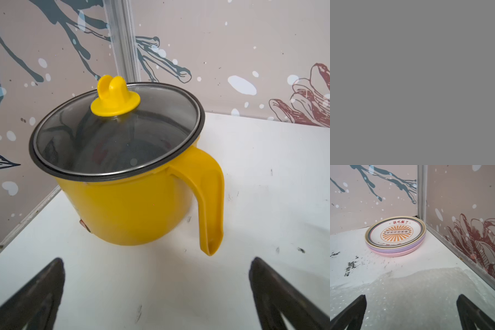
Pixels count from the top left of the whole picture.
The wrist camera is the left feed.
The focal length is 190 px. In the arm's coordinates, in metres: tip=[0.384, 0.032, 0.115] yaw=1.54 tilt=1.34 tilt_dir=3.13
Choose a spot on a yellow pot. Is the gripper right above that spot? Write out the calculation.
Yellow pot: at (130, 206)
Spot straight below the gripper: (165, 321)
Gap right in the image ≈ -0.024 m
Gap up in the image ≈ 0.056 m
Image right, in the arm's axes = (cos(yaw), sin(yaw)) = (cos(1.54), sin(1.54)) = (0.031, 1.000)
Image up, in the arm's axes = (-sin(yaw), cos(yaw)) = (-1.000, 0.031)
Move = gap right * image right + gap up * image up = -0.024 * (0.031, 1.000) + 0.056 * (-1.000, 0.031) = (-0.057, -0.022) m
Goal = tip + move = (0.384, 0.032) + (-0.057, -0.022) = (0.327, 0.010) m
Distance to move = sqrt((-0.057)^2 + (-0.022)^2) = 0.061 m
Lined up (within 0.02 m)? 0.061 >= 0.02, so no
